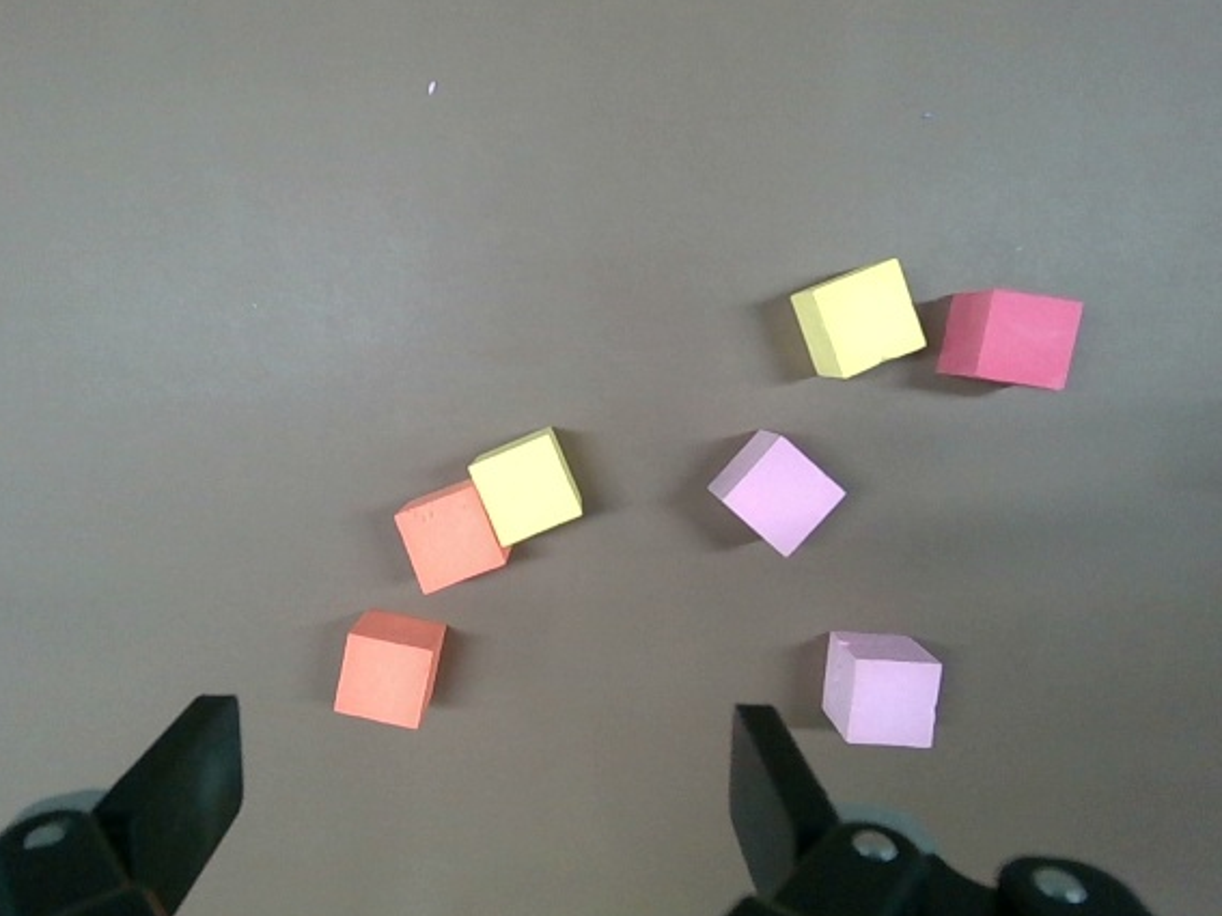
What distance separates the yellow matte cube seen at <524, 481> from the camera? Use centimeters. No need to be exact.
~57 centimeters
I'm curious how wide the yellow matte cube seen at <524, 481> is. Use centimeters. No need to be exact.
~6 centimeters
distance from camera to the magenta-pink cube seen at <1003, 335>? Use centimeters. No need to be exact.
~55 centimeters
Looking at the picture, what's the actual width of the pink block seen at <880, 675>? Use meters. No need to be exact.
~0.07 meters
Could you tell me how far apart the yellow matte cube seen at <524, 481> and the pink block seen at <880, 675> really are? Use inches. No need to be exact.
~11 inches
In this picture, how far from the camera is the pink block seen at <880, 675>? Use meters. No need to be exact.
~0.57 meters
